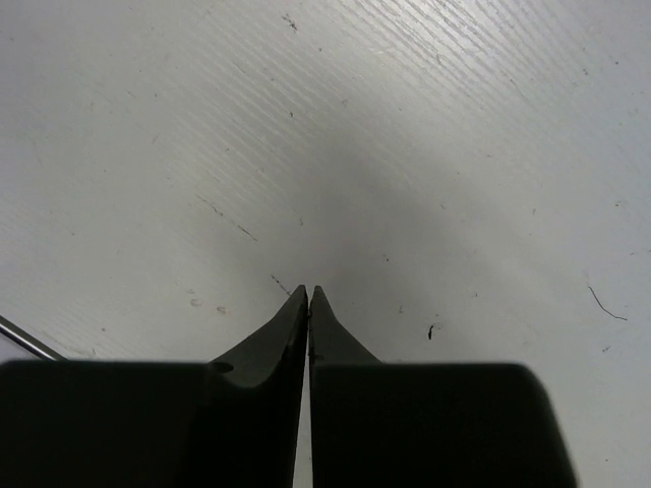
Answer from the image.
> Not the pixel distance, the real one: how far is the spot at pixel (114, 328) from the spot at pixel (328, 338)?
around 0.20 m
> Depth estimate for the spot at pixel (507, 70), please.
around 0.16 m
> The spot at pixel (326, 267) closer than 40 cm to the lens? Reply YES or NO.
YES
